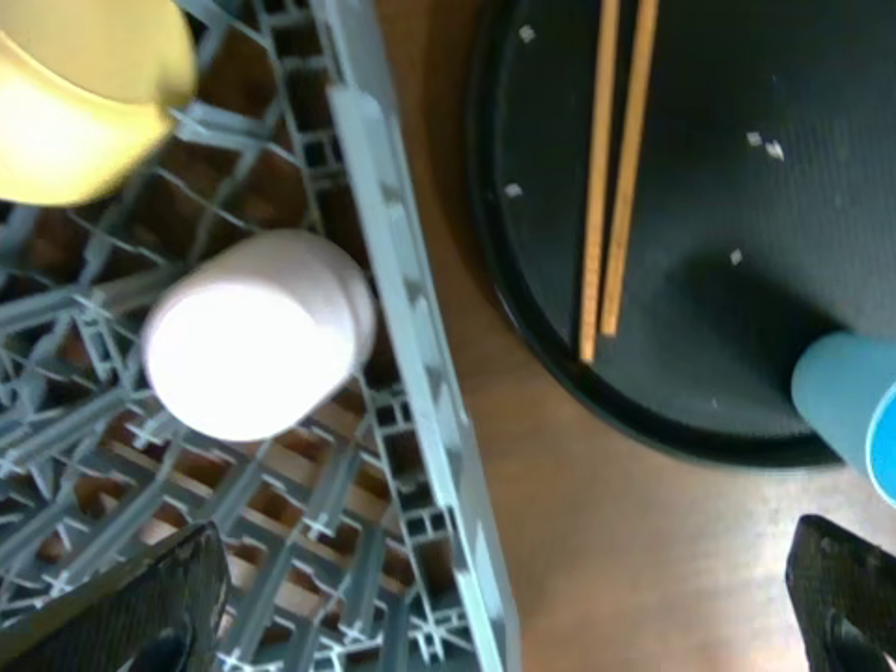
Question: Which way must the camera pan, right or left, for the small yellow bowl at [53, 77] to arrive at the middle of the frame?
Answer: Left

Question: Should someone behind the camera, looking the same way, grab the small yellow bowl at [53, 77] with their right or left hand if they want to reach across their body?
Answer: Right

